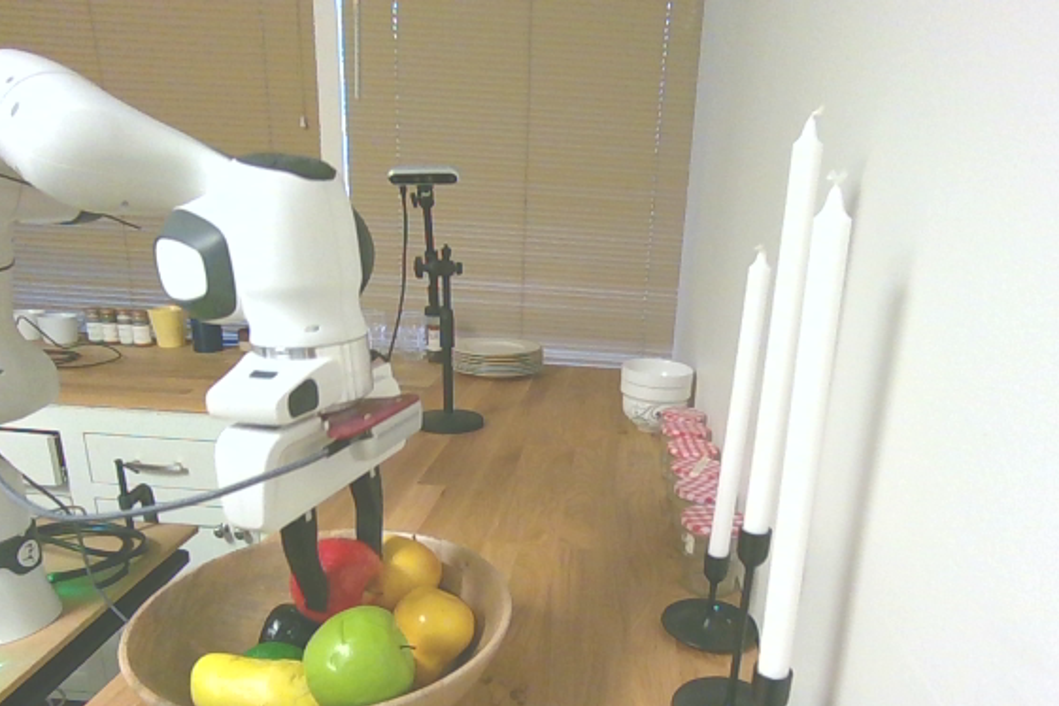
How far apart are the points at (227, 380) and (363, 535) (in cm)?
19.8
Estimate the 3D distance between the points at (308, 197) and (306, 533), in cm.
24.7
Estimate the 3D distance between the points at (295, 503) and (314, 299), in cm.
14.9
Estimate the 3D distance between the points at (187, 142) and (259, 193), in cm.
25.4
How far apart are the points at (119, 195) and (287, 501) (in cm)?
36.1
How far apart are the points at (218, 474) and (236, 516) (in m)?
0.032
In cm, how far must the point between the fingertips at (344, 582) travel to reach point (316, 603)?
4.1
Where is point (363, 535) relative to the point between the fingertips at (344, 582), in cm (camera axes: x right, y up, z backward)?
1.1, 3.9, -1.8
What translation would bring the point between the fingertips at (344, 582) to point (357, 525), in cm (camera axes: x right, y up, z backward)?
0.7, 4.8, -1.7
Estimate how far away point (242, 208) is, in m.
0.505
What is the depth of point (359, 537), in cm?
66.4
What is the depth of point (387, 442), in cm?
65.2
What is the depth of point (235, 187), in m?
0.506
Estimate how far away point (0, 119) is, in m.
0.641
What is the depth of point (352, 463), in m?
0.606
